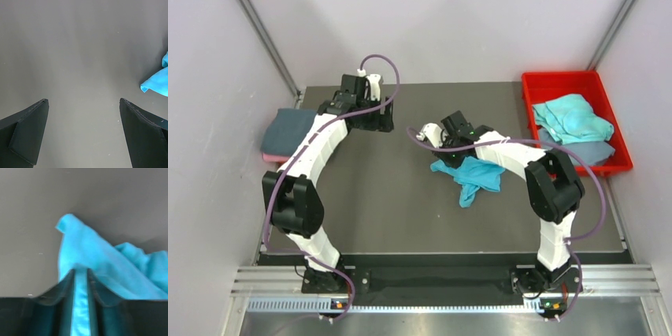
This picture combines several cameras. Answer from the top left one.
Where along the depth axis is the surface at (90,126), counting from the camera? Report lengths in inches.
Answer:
13.3 in
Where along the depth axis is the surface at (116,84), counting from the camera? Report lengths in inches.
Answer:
13.0 in
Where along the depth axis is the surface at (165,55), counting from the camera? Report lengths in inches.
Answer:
12.7 in
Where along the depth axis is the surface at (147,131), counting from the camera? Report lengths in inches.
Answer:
3.2 in
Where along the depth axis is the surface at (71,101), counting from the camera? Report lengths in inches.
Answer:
12.7 in
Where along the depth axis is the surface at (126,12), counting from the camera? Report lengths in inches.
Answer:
12.2 in
